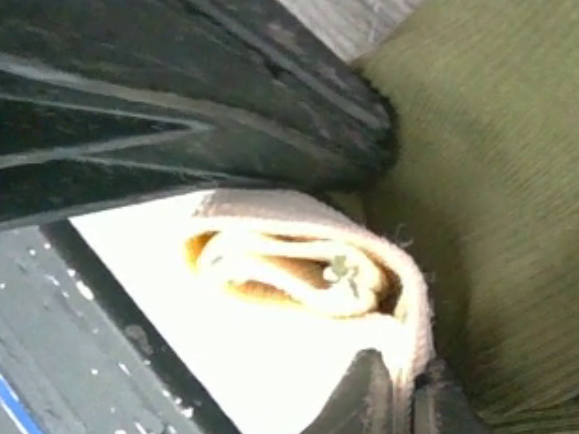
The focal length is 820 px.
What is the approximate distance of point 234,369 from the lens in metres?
0.202

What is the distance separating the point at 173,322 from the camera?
0.213 m

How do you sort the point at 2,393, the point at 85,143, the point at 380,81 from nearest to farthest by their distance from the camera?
the point at 85,143 < the point at 380,81 < the point at 2,393

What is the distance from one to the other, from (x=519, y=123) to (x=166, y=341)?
12.3cm

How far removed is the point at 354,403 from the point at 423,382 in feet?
0.049

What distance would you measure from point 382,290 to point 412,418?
2.5 cm

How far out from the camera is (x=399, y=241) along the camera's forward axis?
0.489 feet

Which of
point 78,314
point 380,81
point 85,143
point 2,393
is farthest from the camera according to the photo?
point 2,393

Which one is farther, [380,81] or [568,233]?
[380,81]

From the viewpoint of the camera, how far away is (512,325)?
0.134m

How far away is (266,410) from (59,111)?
10.0 centimetres

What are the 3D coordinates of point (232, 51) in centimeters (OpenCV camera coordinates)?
(-0.7, -2.3, 11.8)

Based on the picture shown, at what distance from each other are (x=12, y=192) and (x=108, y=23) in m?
0.049

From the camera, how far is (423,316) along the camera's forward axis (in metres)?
0.126

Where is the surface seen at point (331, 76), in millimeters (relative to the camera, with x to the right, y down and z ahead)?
(7, -23, 133)

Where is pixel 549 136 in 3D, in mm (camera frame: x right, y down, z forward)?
(42, -13, 128)

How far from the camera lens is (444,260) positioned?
144mm

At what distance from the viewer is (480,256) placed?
0.458 feet

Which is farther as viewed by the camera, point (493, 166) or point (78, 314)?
point (78, 314)

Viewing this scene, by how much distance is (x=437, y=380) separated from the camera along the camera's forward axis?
124 millimetres

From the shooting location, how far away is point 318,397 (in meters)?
0.186

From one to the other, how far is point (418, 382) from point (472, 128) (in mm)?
45
